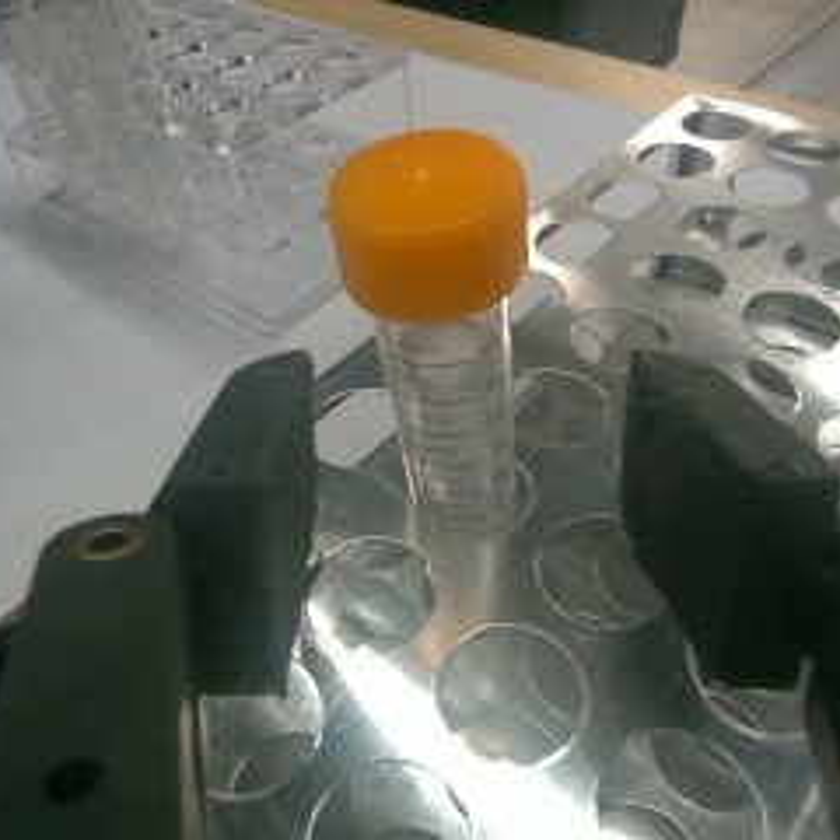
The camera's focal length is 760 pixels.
The orange cap has a width of 0.8in.
